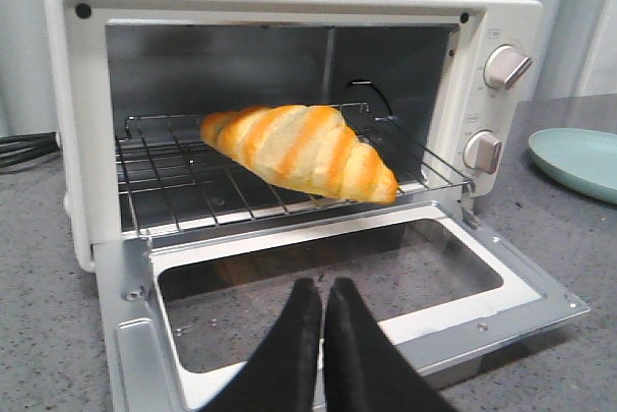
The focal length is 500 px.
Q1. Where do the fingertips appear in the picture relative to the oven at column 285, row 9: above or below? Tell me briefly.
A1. In the picture, the fingertips are below the oven at column 285, row 9.

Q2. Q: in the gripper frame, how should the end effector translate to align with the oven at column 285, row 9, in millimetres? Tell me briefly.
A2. 22 mm left and 57 mm up.

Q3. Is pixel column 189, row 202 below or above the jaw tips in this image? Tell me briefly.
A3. Pixel column 189, row 202 appears above the jaw tips in the image.

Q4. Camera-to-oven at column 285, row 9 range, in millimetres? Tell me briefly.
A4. About 312 mm from the camera.

